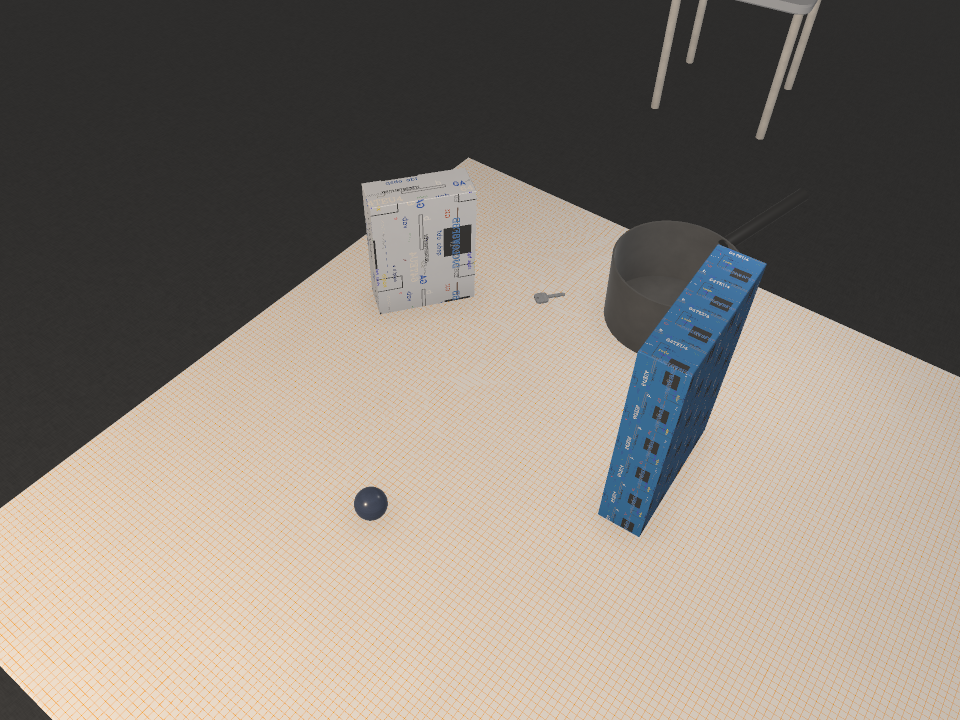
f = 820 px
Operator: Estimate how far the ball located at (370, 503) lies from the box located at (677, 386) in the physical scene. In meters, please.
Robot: 0.41
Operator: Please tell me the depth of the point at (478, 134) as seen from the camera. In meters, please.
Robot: 2.76
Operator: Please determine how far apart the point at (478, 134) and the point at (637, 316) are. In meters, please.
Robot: 1.73
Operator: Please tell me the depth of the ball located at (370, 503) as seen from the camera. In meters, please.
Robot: 1.01
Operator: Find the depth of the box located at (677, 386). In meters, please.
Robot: 0.83
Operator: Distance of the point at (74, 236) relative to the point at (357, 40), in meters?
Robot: 1.40
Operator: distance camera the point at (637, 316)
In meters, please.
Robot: 1.20
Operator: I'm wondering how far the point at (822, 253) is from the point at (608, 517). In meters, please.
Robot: 1.66
